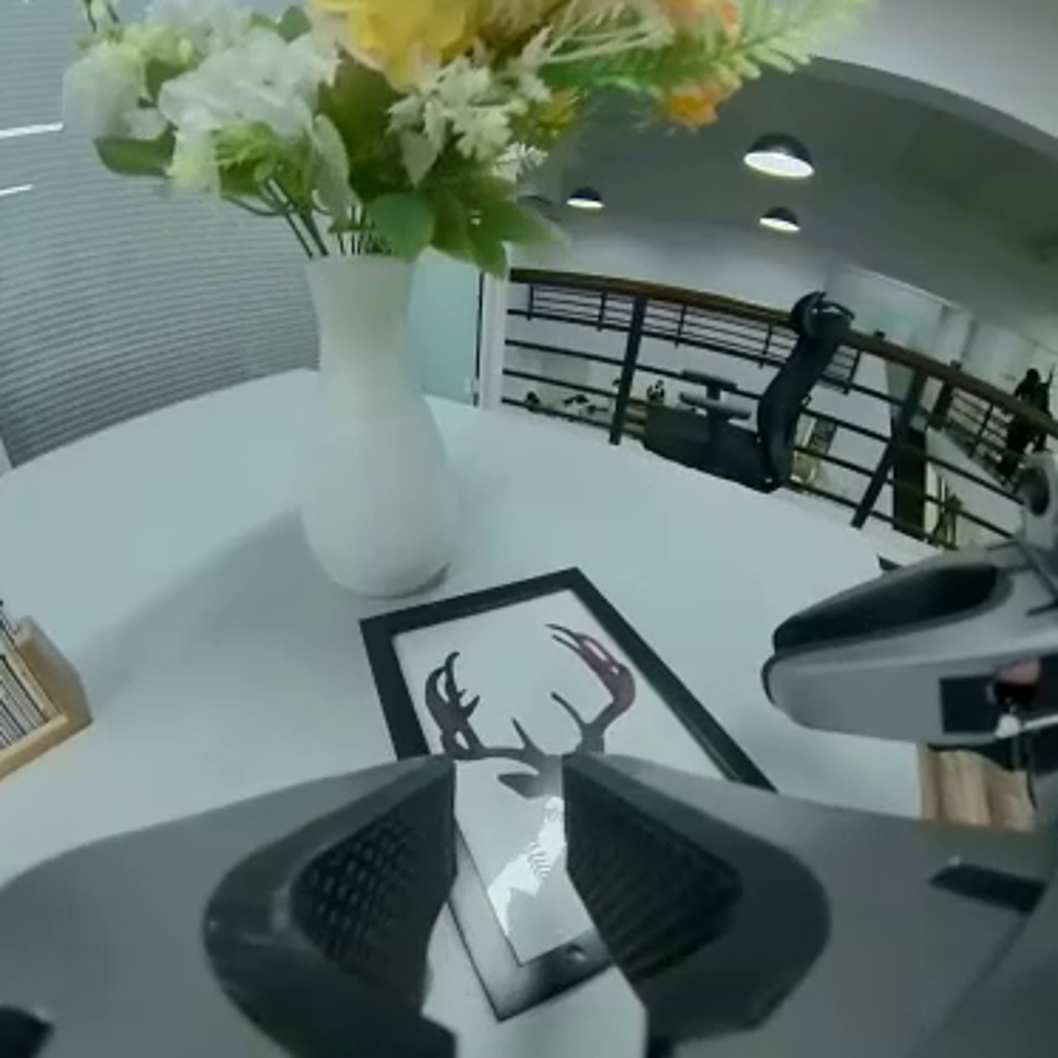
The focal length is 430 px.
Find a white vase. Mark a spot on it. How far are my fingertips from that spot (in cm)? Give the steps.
Where the fingertips would meet: at (544, 737), depth ≈ 11.0 cm
White vase: at (381, 449), depth ≈ 22.1 cm
Ahead = object depth - fingertip depth = 22.1 - 11.0 = 11.1 cm
Right of the fingertips ≈ -8.0 cm
Down from the fingertips ≈ -10.2 cm
Distance = √(ahead² + right² + down²) = √(11.1² + (-8.0)² + (-10.2)²) = 17.1 cm
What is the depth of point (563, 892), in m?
0.139
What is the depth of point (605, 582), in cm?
30.9
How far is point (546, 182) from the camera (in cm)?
445.3
